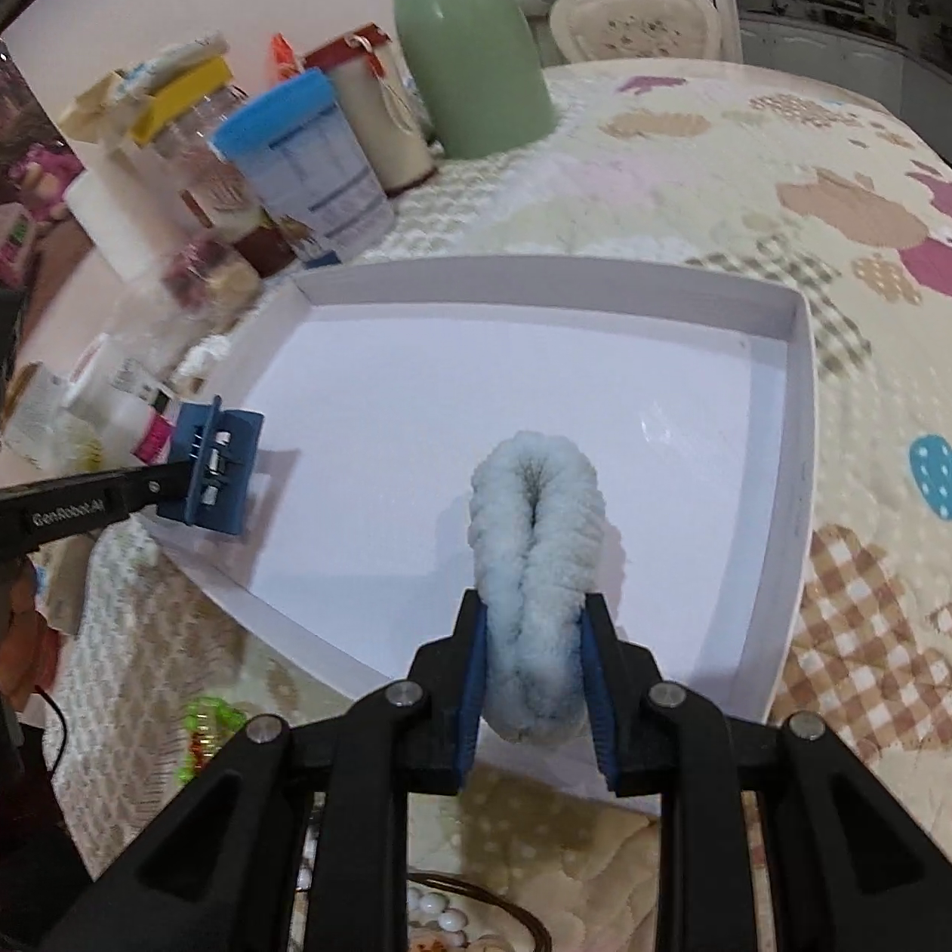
Q1. Give your best guess for how wide the fluffy blue scrunchie is. Measure in cm. A rough figure will do.
A1. 3

Q2. which is deeper the white tray or the fluffy blue scrunchie
A2. white tray

